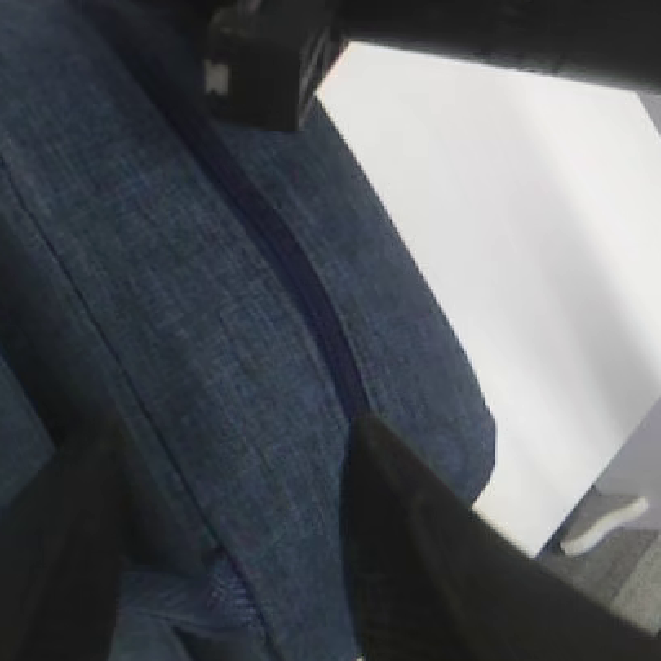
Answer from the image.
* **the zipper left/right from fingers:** 9 mm right
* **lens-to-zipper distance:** 198 mm
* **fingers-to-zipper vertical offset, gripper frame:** 12 mm up
